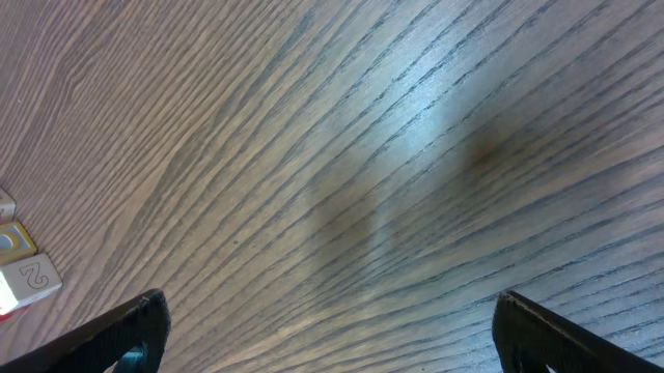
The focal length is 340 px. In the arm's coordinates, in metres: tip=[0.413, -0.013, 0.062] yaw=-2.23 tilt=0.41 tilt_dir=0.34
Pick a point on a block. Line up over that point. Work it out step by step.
Block: at (31, 280)
Where the gripper would land: (380, 231)
Gap right in the image ≈ -0.259 m
Gap up in the image ≈ -0.069 m
Image right, in the arm's axes = (cos(yaw), sin(yaw)) = (cos(-2.23), sin(-2.23)) = (-0.612, -0.790)
Image up, in the arm's axes = (-sin(yaw), cos(yaw)) = (0.790, -0.612)
Move = gap right × image right + gap up × image up = -0.259 × (-0.612, -0.790) + (-0.069) × (0.790, -0.612) = (0.104, 0.247) m
Goal = tip + move = (0.413, -0.013) + (0.104, 0.247) = (0.517, 0.234) m
Distance to move = √(0.104² + 0.247²) = 0.268 m
Lined up before the move (within 0.02 m)? 0.268 ≥ 0.02, so no
